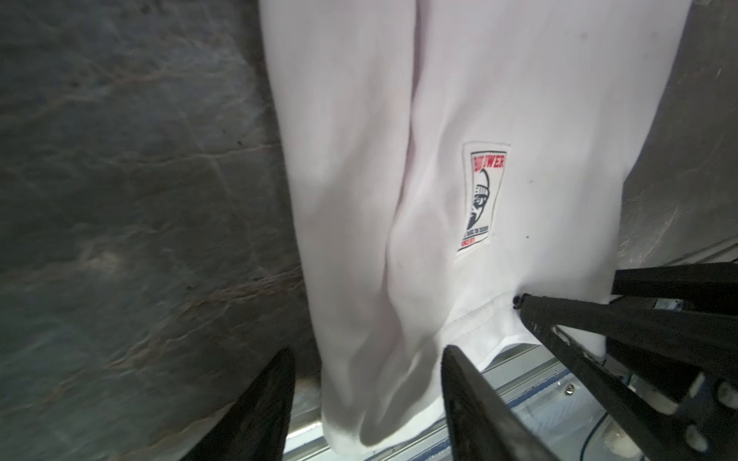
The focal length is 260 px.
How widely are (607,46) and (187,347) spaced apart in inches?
7.56

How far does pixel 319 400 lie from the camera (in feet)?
0.357

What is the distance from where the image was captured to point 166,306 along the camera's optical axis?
0.239 feet

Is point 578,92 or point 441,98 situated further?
point 578,92

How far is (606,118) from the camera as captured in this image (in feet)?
0.408

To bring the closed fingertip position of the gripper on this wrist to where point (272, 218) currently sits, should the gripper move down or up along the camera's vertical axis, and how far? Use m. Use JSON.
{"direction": "up", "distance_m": 0.052}

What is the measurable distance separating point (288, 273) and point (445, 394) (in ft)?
0.228

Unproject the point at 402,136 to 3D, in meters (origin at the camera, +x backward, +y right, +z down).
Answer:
(-0.078, 0.010, -0.024)

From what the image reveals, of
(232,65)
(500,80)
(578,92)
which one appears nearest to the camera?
(232,65)

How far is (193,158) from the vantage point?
0.216ft

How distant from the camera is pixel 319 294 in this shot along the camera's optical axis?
8.8 centimetres

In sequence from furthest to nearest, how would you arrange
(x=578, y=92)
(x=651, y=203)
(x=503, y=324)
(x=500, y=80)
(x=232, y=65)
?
(x=651, y=203) → (x=503, y=324) → (x=578, y=92) → (x=500, y=80) → (x=232, y=65)

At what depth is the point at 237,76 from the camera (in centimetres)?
6.5

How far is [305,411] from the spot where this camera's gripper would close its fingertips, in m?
0.036

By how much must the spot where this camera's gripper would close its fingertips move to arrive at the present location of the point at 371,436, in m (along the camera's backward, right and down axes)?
(-0.023, 0.002, 0.041)

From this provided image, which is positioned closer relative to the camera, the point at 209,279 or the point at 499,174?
the point at 209,279

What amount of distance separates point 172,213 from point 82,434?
0.216 ft

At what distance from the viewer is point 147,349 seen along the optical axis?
7.4cm

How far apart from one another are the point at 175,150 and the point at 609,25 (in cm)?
16.4

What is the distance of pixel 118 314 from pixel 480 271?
0.128 metres

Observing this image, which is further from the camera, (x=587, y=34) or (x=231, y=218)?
(x=587, y=34)

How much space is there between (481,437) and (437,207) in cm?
6.5

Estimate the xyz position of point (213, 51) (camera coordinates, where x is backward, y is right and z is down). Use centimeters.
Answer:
(-6.2, -3.7, -3.8)

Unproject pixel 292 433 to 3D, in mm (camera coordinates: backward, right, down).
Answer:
(-108, -32, 82)

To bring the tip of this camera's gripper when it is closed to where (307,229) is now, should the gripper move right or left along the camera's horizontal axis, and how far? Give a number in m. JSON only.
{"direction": "left", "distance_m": 0.018}

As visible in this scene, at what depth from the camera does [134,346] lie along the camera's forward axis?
7.2 cm

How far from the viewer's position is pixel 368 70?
0.070 metres
